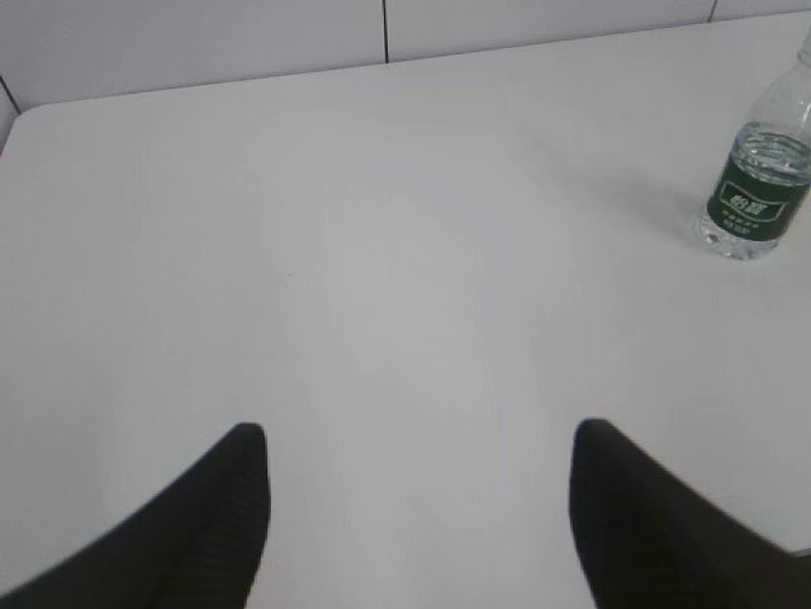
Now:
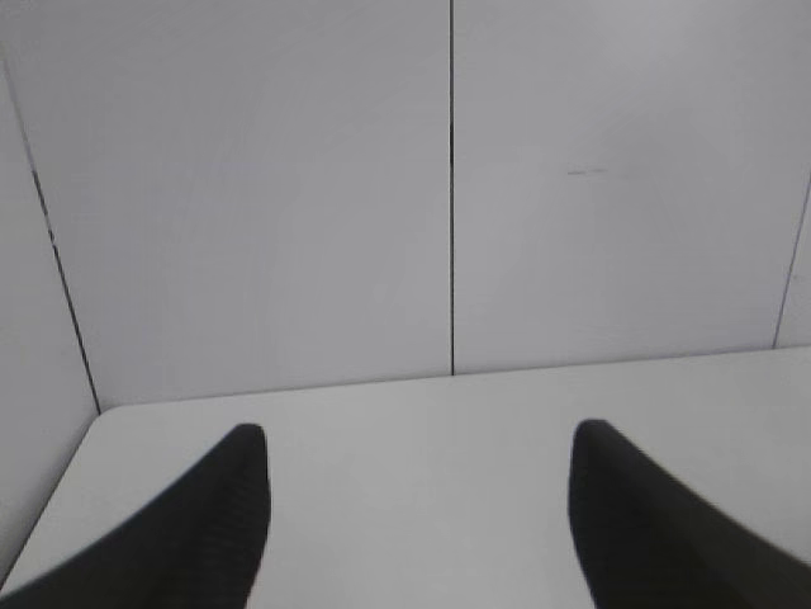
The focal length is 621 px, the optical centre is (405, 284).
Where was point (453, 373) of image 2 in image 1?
[387, 60]
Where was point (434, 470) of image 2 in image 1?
[367, 150]
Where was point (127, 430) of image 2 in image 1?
[50, 123]
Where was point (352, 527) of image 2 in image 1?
[290, 199]
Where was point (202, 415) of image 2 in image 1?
[127, 107]
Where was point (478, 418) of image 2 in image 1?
[412, 103]
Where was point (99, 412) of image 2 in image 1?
[18, 112]
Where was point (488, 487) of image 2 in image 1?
[419, 163]
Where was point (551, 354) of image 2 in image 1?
[490, 39]
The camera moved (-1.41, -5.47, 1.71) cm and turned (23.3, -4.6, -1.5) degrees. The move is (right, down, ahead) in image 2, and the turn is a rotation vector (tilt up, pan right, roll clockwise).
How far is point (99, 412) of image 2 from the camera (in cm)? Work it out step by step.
In image 1: (18, 112)
Lens distortion: small
Corrected for the turn = (18, 112) rotated by (-23.3, 4.6, 1.5) degrees = (95, 362)
Shift in y = 362 - 412 = -50 px
Pixels from centre = 362 - 284 = 78 px
Depth = (focal length * move down - pixels from centre * move ahead) / shift = (621 * (-5.47) - 78 * 1.71) / (-50) = (-3396.87 - 133.38) / (-50) = -3530.25 / (-50) = 70.6 cm
